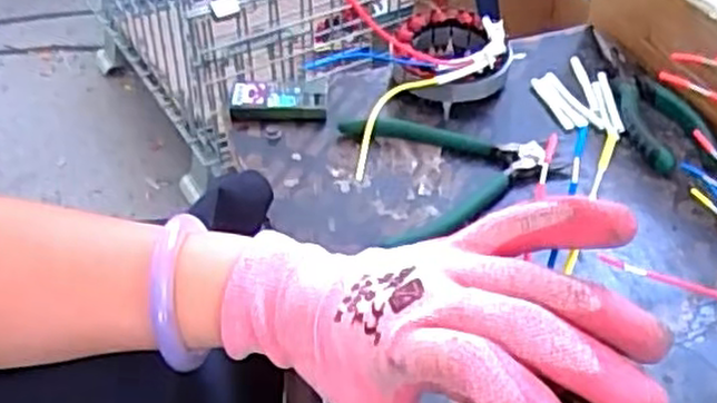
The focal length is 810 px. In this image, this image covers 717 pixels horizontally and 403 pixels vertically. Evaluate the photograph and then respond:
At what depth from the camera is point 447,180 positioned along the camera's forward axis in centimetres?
52.8

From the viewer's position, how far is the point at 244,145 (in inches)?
22.13

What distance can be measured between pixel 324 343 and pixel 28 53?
1489 millimetres

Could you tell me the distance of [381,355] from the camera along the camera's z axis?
0.949 feet

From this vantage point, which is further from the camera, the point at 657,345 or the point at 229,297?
the point at 229,297

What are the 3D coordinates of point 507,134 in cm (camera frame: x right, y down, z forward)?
(10.3, -4.7, 56.0)

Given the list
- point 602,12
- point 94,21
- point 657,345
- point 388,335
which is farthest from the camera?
point 94,21

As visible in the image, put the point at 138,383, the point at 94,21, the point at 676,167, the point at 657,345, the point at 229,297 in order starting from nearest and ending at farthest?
the point at 657,345
the point at 229,297
the point at 138,383
the point at 676,167
the point at 94,21

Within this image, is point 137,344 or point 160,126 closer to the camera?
point 137,344

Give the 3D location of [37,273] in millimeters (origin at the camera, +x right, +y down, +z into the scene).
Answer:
(-138, 31, 356)

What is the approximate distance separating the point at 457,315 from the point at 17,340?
7.94 inches

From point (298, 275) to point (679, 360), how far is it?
0.219 meters

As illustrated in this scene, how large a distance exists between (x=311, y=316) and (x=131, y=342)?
0.090 metres

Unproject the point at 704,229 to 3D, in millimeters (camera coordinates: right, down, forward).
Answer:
(213, 17, 494)

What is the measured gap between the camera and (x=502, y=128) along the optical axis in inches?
22.08

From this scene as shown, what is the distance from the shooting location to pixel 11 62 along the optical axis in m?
1.600

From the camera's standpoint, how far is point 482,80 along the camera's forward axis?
0.559 metres

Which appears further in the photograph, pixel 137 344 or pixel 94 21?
pixel 94 21

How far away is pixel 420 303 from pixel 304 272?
2.68 inches

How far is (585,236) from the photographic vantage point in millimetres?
273

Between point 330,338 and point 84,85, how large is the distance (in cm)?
138.1

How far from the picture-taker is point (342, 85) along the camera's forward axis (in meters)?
0.593

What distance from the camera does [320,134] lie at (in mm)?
558
